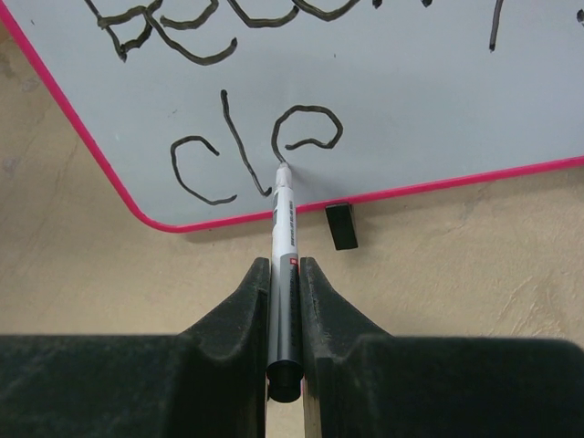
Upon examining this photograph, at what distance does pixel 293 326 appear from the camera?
0.11 meters

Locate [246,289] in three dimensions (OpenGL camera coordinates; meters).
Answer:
(-0.012, -0.019, -0.108)

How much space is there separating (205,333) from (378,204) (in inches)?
7.19

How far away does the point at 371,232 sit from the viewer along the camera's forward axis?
24.1cm

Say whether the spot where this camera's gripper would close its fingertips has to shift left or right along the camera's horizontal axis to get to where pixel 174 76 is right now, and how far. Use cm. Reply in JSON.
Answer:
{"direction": "left", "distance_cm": 5.0}

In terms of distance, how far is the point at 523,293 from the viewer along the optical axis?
0.22 metres

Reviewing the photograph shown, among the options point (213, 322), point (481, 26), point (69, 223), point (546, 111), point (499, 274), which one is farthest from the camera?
point (69, 223)

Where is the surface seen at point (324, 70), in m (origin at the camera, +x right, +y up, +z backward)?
(0.014, 0.064, -0.171)

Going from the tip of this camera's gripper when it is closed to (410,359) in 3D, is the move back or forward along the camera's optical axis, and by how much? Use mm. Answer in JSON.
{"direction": "back", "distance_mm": 116}

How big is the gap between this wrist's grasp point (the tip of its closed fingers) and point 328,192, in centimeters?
7.7

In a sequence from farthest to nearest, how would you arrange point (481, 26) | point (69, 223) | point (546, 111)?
point (69, 223)
point (546, 111)
point (481, 26)

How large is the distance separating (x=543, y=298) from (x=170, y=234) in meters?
0.23

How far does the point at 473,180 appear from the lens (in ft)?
0.68

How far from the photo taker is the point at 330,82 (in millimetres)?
175

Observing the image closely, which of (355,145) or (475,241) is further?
(475,241)

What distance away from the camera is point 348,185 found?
0.21m

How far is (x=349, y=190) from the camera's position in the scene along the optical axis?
21.4cm

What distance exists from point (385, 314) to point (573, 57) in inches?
6.00

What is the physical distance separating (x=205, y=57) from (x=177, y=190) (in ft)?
0.26

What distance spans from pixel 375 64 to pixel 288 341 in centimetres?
12.3

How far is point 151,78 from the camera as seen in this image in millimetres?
177

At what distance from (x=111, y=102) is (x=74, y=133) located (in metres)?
0.14

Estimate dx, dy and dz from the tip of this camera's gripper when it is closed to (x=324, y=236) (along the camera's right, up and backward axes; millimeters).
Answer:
(22, 7, -96)

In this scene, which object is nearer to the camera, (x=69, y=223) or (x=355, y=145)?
(x=355, y=145)

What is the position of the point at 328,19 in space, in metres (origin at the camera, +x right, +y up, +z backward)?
(0.014, 0.079, -0.158)

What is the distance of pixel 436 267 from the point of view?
229 millimetres
